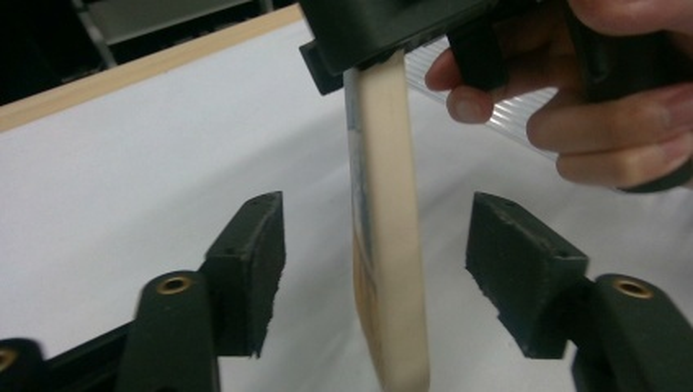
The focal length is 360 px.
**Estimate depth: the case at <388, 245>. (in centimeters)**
I'd estimate 9.4 cm.

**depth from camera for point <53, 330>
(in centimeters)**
Around 18.5 cm.

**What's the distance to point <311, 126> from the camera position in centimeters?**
It's about 29.0 cm away.

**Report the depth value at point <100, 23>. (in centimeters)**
Its depth is about 135.6 cm.

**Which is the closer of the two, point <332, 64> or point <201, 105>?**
It looks like point <332, 64> is nearer.

